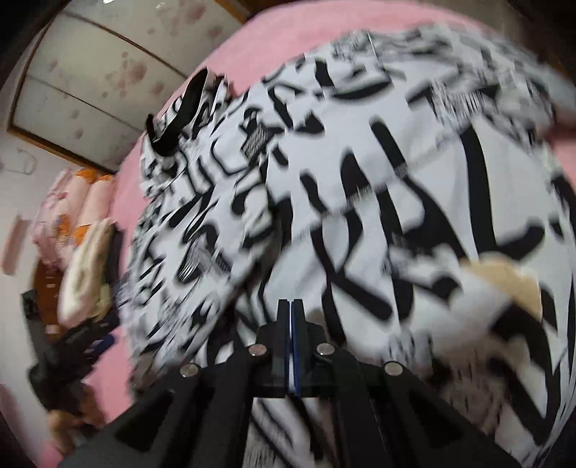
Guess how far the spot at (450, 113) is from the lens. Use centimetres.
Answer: Approximately 11.0 centimetres.
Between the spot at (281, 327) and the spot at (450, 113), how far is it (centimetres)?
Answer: They're about 18.7 centimetres apart.
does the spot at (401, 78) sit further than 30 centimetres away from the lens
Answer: no
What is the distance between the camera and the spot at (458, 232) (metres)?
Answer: 0.103 metres from the camera.
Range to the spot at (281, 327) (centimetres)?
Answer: 9.7 centimetres or so.
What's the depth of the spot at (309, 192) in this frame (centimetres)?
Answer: Looks like 17.0 centimetres.
